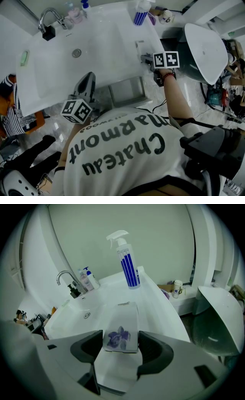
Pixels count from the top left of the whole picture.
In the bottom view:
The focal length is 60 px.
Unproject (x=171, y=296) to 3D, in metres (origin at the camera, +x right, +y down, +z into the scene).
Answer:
(0.582, -0.067, 0.535)

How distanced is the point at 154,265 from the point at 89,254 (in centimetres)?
68.2

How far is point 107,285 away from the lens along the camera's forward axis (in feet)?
1.38

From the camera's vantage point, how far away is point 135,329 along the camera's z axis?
8.7 cm

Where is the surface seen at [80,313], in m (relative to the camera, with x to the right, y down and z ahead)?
(-0.411, 0.111, 0.507)

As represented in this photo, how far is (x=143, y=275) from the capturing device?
0.966 ft

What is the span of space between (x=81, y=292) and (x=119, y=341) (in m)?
0.63

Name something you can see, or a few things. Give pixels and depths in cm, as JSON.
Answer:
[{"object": "flat white packet", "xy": [120, 334], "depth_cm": 8.6}, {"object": "blue-striped spray bottle", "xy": [128, 261], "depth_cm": 18.2}]

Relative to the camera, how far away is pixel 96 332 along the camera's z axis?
0.260 ft

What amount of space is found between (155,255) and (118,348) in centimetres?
71.0

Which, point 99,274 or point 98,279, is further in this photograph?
point 99,274

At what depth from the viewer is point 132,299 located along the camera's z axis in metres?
0.21

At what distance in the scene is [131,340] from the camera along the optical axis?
78mm

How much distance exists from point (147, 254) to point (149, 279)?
41.0cm

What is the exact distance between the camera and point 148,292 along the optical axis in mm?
191

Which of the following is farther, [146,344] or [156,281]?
[156,281]

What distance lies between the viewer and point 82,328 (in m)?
0.37

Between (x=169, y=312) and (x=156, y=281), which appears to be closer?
(x=169, y=312)
